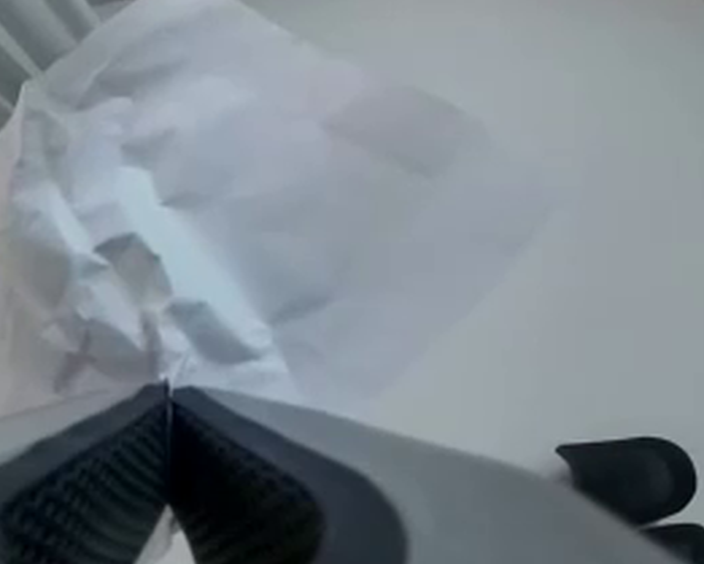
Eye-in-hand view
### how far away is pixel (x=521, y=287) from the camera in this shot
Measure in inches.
40.8 inches from the camera.

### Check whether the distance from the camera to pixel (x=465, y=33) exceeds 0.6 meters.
Yes

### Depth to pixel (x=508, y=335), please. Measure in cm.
Somewhere near 101.0 centimeters.

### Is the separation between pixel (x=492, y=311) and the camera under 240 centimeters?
Yes

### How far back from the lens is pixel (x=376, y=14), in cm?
123.4 centimeters, roughly.

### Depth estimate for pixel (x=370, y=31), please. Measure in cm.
Approximately 121.7 centimeters.

